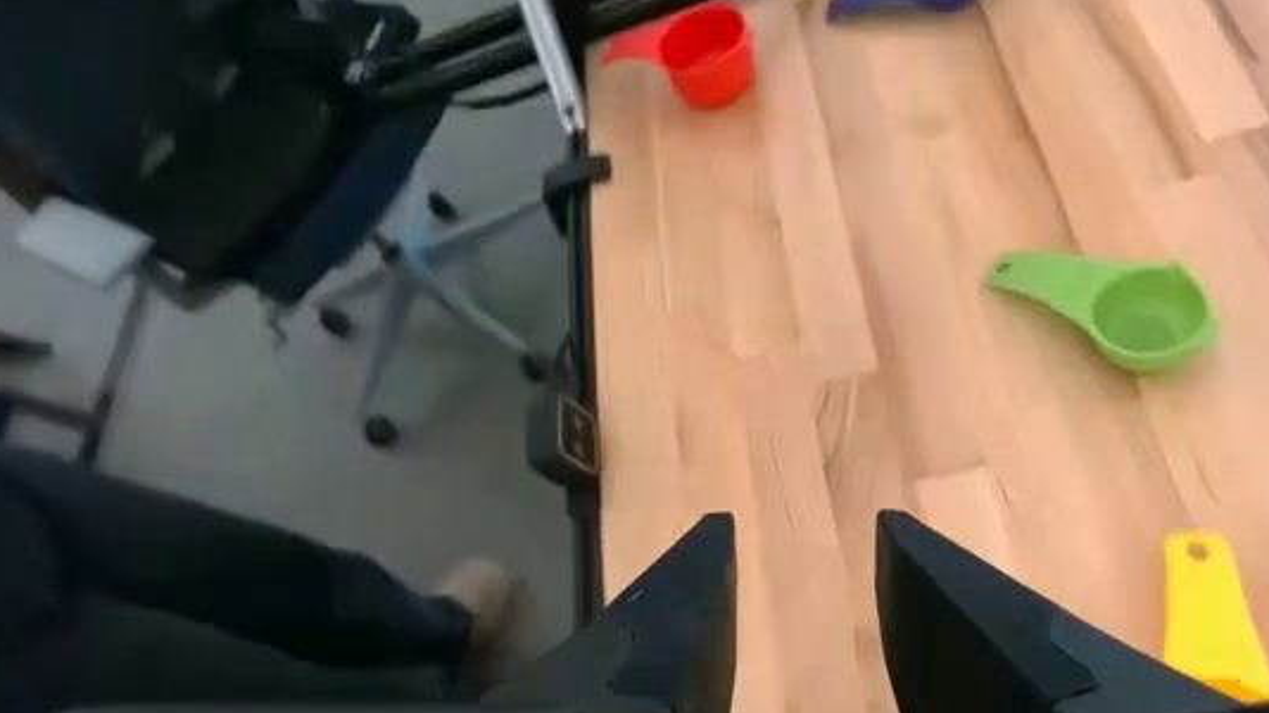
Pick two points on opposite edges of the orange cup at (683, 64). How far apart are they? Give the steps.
True size ~ 7.7 cm
Endpoints: (667, 20), (700, 109)
Apparent size = sqrt((700 - 667)**2 + (109 - 20)**2) = 95 px
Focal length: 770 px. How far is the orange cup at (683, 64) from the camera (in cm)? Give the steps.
Depth = focal length * true size / apparent size = 770 * 7.7 / 95 = 62.4 cm
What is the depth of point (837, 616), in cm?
43.3
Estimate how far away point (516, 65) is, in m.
0.72
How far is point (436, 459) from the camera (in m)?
1.61
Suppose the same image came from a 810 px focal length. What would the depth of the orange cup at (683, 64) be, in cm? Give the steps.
Depth = focal length * true size / apparent size = 810 * 7.7 / 95 = 65.7 cm
